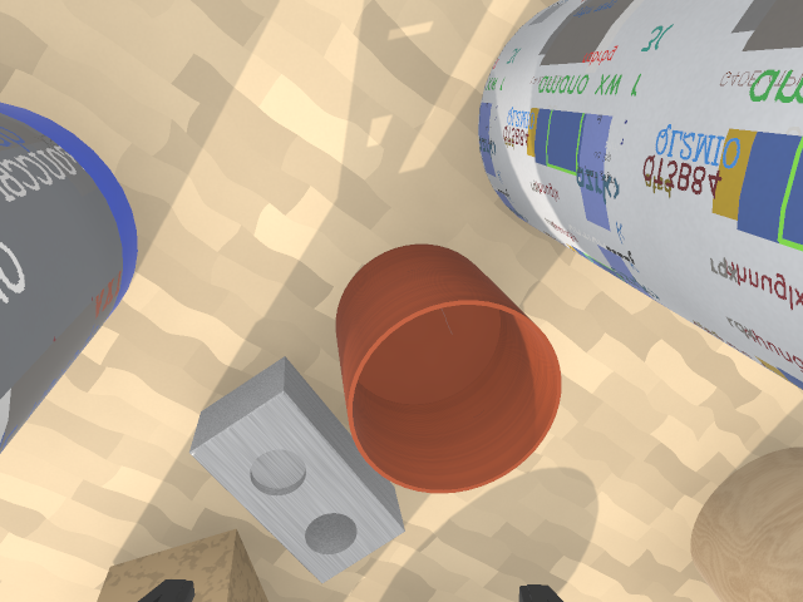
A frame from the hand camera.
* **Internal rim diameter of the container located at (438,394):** 5.0cm
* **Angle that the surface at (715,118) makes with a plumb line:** 0°
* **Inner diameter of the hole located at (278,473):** 1.6cm
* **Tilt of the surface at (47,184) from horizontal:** 90°
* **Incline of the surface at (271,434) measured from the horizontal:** 0°
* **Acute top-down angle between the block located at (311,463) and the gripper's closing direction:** 57°
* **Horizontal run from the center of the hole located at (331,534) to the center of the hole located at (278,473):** 2.8cm
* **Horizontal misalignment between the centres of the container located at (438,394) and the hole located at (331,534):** 6.7cm
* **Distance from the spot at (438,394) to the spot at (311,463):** 4.4cm
